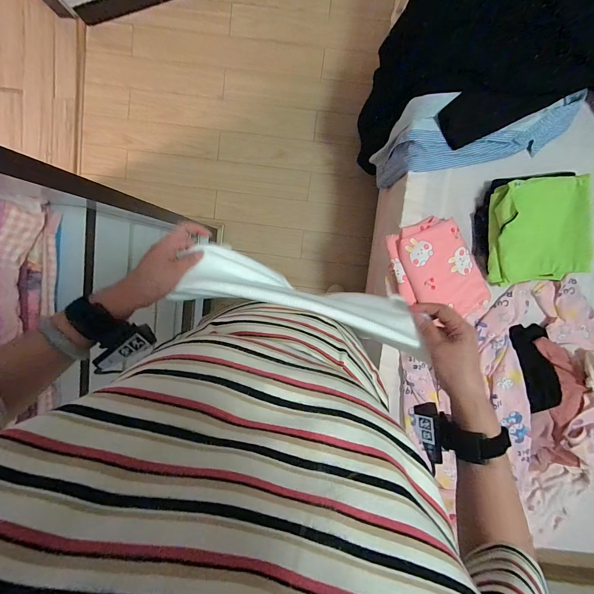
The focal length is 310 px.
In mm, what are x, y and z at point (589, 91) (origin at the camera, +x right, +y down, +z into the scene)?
(686, -483, 722)

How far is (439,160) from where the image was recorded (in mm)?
759

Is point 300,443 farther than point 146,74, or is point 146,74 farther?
point 146,74

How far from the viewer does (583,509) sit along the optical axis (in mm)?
1851

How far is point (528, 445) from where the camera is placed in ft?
2.565

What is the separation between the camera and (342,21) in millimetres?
1199

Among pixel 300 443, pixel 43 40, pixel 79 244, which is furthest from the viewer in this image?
pixel 43 40

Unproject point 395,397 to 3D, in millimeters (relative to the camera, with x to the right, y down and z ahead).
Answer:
(268, 275, 840)

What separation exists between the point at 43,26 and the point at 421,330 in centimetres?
174.4

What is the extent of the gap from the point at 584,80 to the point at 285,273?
1.057 metres

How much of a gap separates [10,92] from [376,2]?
147.5 centimetres

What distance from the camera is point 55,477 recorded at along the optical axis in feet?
0.503

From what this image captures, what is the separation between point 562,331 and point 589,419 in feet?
0.693

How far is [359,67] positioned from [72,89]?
1156 mm

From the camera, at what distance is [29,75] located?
122.8cm

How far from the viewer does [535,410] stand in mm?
781

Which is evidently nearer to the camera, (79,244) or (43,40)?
(79,244)

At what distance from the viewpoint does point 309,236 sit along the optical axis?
4.396ft

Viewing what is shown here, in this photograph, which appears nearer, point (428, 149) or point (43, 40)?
point (428, 149)

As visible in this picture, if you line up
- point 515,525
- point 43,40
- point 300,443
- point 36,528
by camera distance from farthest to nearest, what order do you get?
point 43,40, point 515,525, point 300,443, point 36,528

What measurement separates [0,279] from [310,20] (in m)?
1.384

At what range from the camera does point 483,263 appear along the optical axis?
77.2cm

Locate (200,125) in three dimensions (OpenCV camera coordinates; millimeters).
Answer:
(-398, -709, 1272)
